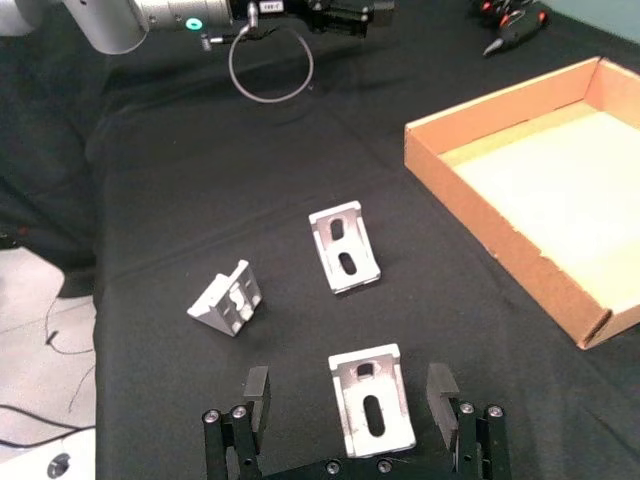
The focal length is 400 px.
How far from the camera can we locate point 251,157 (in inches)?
15.11

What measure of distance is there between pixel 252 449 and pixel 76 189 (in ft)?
3.622

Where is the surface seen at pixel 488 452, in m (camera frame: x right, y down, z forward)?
(0.053, 0.066, 0.121)

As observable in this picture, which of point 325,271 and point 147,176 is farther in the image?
point 147,176

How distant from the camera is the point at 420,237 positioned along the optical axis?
29.4 centimetres

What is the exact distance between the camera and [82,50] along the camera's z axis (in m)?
0.825

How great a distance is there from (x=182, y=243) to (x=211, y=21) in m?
0.211

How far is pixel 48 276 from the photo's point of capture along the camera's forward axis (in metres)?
1.297

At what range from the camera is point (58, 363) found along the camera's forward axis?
42.70 inches

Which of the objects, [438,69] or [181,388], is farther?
[438,69]

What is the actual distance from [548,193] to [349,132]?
186mm

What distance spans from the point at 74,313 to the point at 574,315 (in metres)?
1.323

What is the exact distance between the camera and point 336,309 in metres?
0.263

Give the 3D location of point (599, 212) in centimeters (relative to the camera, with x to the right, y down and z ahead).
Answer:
(20.8, -2.1, 29.0)

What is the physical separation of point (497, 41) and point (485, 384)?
15.93 inches

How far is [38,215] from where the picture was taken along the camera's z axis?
1.039 meters

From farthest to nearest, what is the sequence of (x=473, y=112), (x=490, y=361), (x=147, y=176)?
(x=147, y=176) > (x=473, y=112) > (x=490, y=361)

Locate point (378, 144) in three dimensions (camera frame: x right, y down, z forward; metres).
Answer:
(0.056, -0.092, 0.375)

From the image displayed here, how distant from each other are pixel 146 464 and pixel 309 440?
90 millimetres

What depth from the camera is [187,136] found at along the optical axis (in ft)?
1.385

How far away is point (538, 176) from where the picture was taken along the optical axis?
32.1cm

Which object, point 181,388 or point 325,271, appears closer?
point 181,388

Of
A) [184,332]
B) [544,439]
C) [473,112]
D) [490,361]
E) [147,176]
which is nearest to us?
[544,439]
